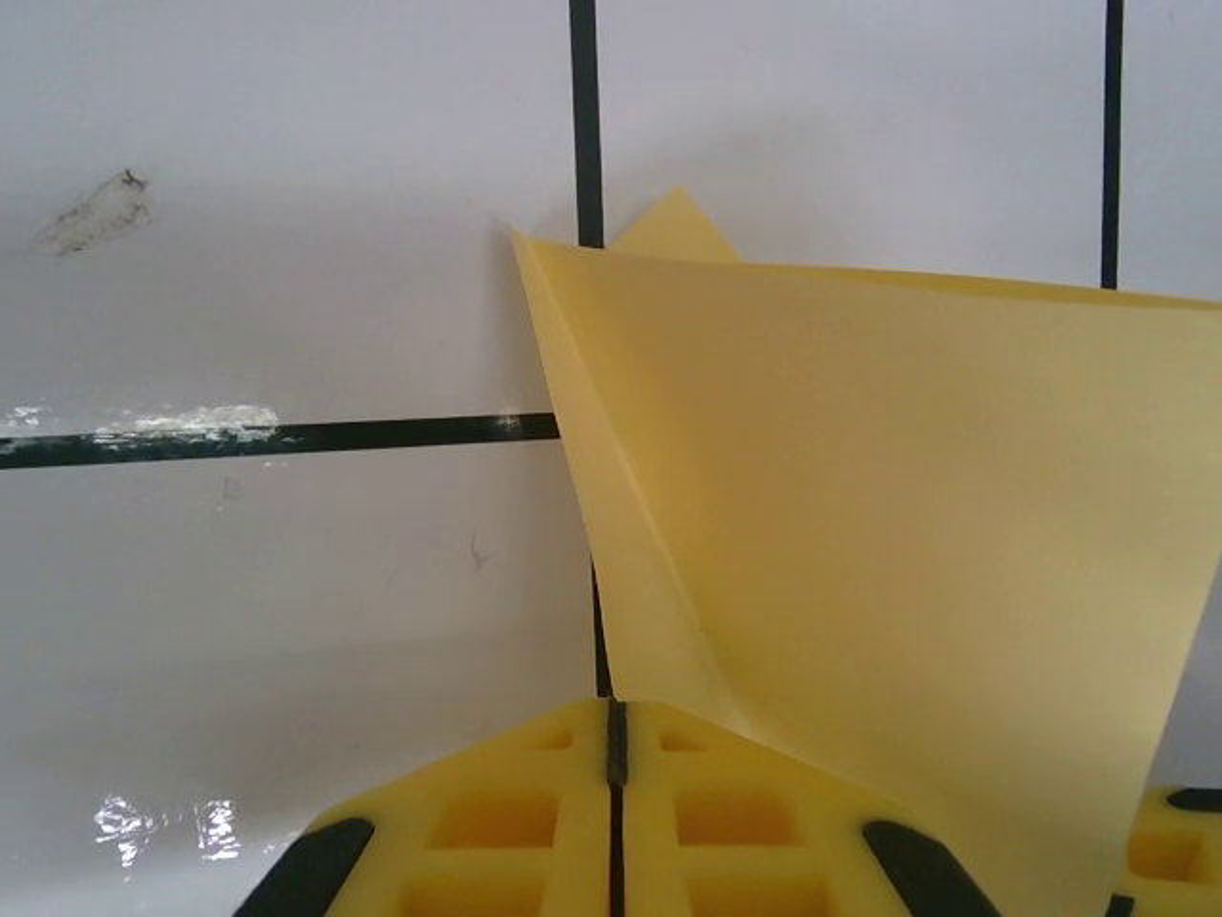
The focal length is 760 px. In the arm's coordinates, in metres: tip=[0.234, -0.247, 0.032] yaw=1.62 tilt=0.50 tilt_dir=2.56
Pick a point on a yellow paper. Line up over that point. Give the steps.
Yellow paper: at (902, 511)
Going straight down, the gripper lands at: (568, 672)
Error right in the picture ≈ 0.040 m
Error up in the picture ≈ 0.027 m
Picture right, in the arm's axes = (cos(yaw), sin(yaw)) = (cos(1.62), sin(1.62)) = (-0.049, 0.999)
Picture up, in the arm's axes = (-sin(yaw), cos(yaw)) = (-0.999, -0.049)
Move = error right × picture right + error up × picture up = 0.040 × (-0.049, 0.999) + 0.027 × (-0.999, -0.049) = (-0.029, 0.039) m
New position = tip + move = (0.234, -0.247) + (-0.029, 0.039) = (0.205, -0.208) m
Length of the move = √((-0.029)² + 0.039²) = 0.049 m
Lined up already (within 0.02 m)? 0.049 ≥ 0.02, so no
